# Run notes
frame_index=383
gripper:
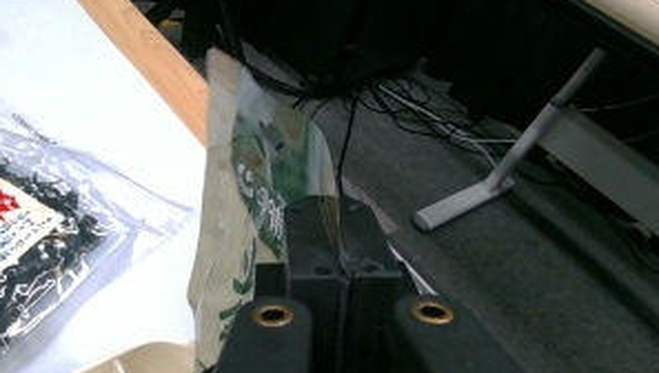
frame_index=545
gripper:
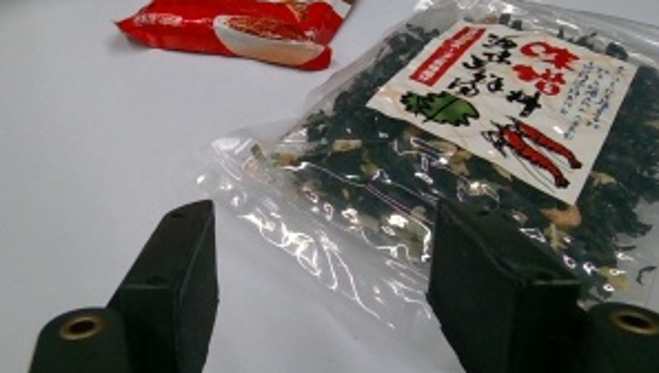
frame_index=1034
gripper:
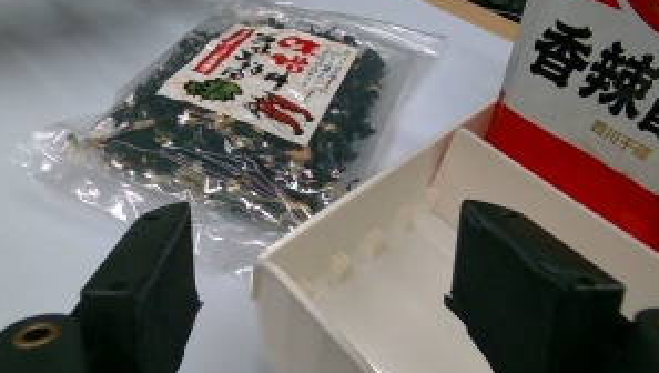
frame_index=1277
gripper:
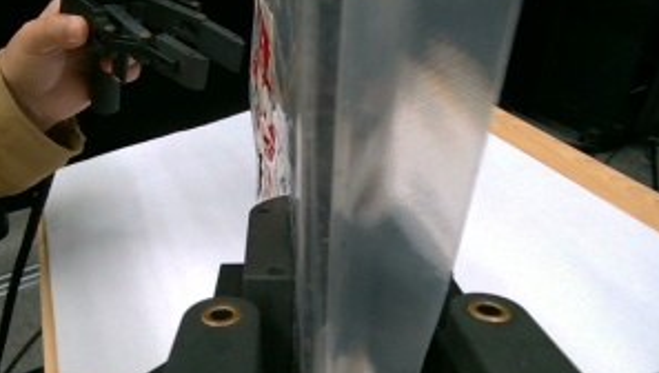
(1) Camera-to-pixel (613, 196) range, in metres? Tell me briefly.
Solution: Looks like 0.51 m.
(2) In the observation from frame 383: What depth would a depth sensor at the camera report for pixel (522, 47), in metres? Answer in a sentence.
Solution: The depth is 1.89 m.
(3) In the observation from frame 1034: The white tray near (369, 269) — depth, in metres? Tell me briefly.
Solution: 0.25 m from the camera.
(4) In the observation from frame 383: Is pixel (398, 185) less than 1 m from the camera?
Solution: no
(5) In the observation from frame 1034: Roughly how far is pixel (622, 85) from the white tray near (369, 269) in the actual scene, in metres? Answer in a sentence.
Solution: My estimate is 0.14 m.
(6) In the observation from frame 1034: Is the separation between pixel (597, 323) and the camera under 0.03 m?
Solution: no
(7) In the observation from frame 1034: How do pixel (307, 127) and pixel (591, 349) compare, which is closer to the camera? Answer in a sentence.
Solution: Pixel (591, 349) is closer to the camera.
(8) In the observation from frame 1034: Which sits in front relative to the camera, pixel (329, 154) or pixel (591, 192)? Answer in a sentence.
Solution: That's pixel (591, 192).
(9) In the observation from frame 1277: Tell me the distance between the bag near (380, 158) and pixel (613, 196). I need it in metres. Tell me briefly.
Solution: Roughly 0.53 m in a straight line.
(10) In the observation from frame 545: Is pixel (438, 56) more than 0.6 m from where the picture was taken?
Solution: no
